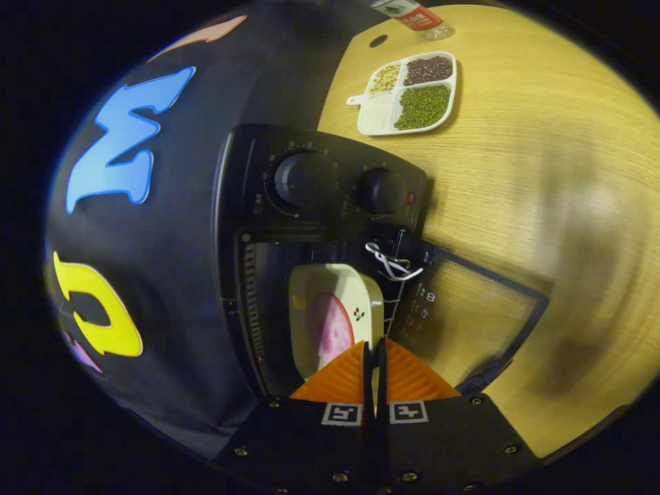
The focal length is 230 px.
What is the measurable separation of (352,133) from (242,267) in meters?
0.28

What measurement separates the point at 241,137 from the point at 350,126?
263mm

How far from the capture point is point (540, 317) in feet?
0.35

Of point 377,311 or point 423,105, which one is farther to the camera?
point 423,105

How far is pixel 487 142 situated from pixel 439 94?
86 millimetres

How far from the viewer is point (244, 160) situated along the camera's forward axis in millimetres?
103

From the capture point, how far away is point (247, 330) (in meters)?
0.15

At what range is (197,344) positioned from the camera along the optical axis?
1.345 ft

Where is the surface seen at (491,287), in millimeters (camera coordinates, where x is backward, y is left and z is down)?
(-142, -130, 38)

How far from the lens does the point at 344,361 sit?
0.11m

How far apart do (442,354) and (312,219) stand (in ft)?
0.66

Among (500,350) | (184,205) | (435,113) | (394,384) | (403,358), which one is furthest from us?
(184,205)

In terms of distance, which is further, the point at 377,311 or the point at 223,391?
the point at 223,391

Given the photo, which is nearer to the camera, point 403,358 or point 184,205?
point 403,358

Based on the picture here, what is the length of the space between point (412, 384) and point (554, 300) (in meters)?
0.14

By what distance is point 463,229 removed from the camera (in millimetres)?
174

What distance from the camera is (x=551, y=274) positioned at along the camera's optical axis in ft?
0.34

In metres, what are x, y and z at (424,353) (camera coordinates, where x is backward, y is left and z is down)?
(-0.203, -0.100, 0.135)

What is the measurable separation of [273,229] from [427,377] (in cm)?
12.7

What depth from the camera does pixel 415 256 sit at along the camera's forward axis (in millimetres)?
179

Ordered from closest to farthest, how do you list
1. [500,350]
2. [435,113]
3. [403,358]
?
[403,358], [500,350], [435,113]

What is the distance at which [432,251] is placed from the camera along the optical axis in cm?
16.4

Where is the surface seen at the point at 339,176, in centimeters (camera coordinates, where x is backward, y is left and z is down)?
(-14.0, -0.5, -5.4)
